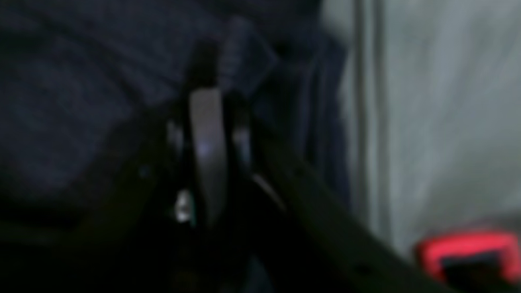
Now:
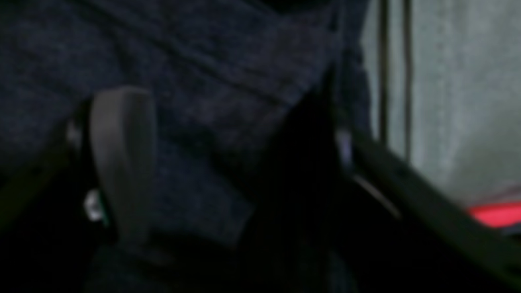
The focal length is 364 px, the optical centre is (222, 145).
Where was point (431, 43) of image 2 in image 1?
[402, 93]
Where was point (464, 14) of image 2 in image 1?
[430, 67]
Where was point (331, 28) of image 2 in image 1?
[314, 82]
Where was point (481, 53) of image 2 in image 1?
[447, 101]
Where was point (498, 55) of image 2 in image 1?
[462, 102]
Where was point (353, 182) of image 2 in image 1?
on the gripper
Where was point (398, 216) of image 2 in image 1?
on the gripper
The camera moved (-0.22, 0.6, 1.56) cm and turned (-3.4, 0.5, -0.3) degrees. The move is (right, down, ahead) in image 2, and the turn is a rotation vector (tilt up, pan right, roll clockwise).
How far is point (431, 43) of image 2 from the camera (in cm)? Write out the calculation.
Match in image 1: (402, 93)
Lens distortion: small
Without the rotation = (402, 93) rotated by (3.4, -0.5, 0.3) degrees = (400, 72)
Disparity in x = 400 - 431 = -31 px
Pixels from centre = 400 - 222 = 178 px
Depth = (focal length * move right - pixels from centre * move ahead) / disparity = (364 * (-0.22) - 178 * 1.56) / (-31) = (-80.08 - 277.68) / (-31) = -357.76 / (-31) = 11.5 cm
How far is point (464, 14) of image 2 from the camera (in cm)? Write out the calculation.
Match in image 1: (430, 67)
Lens distortion: small
Without the rotation = (430, 67) rotated by (3.4, -0.5, 0.3) degrees = (429, 46)
Disparity in x = 429 - 464 = -35 px
Pixels from centre = 429 - 222 = 207 px
Depth = (focal length * move right - pixels from centre * move ahead) / disparity = (364 * (-0.22) - 207 * 1.56) / (-35) = (-80.08 - 322.92) / (-35) = -403 / (-35) = 11.5 cm
